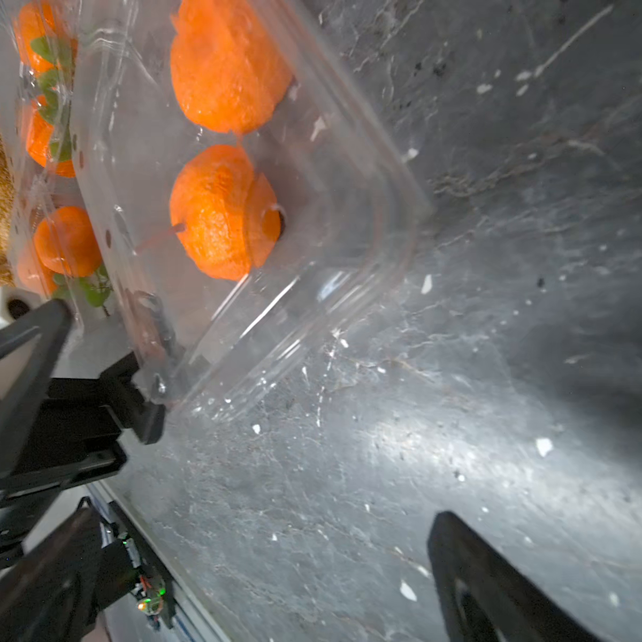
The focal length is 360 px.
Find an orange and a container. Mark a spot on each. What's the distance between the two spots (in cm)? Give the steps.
Orange: pixel (229, 68), depth ≈ 15.4 cm
Container: pixel (282, 313), depth ≈ 19.9 cm
Offset across the image ≈ 10.0 cm
Depth offset = 19.9 - 15.4 = 4.5 cm
Total distance = sqrt(offset across the image^2 + depth offset^2) = sqrt(10.0^2 + 4.5^2) = 11.0 cm
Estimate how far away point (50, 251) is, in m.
0.306
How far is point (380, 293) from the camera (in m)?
0.152
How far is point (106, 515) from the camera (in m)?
0.554
